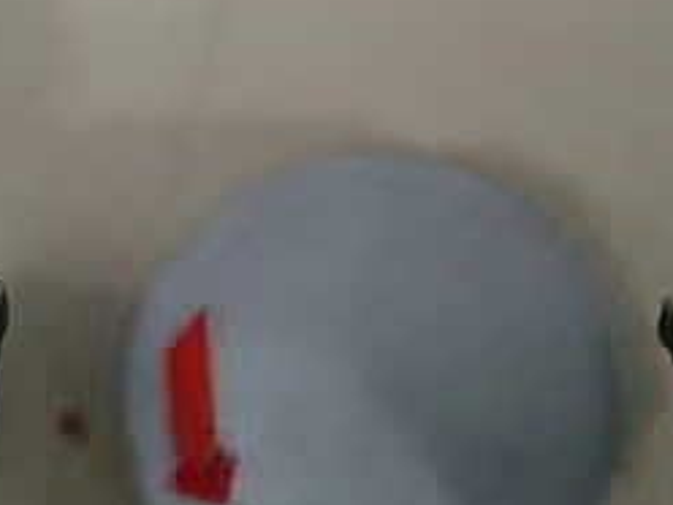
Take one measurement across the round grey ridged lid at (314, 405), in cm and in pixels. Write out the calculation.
Actual span ≈ 4.5 cm
Edges: (126, 405), (614, 405)
Span in pixels = 614 − 126 = 488 px
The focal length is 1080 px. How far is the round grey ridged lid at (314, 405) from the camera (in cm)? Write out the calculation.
Distance = focal length × actual span / span in pixels = 1080 × 4.5 / 488 = 10.0 cm
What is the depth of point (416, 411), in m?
0.097
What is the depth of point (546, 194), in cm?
10.9
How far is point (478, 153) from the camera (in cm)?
11.1
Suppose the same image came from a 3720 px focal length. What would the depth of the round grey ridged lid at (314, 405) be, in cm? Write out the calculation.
Distance = focal length × actual span / span in pixels = 3720 × 4.5 / 488 = 34.3 cm
